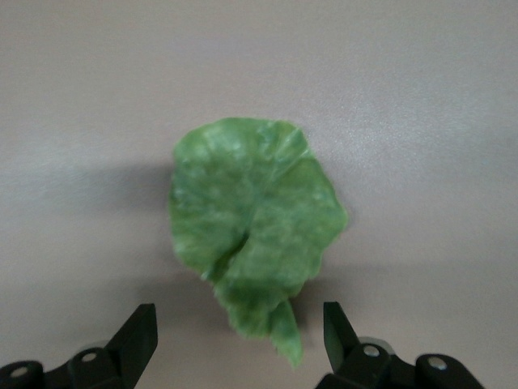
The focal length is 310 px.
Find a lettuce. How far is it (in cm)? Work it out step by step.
Pixel: (252, 235)
Endpoints: (220, 303), (283, 120)
Size in pixels = √((283 − 220)² + (303 − 120)²) = 194 px
True size ≈ 11.5 cm
Depth = focal length × true size ÷ size in pixels = 310 × 11.5 ÷ 194 = 18.4 cm
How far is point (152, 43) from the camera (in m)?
0.186
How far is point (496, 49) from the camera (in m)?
0.173
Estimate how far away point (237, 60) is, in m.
0.184
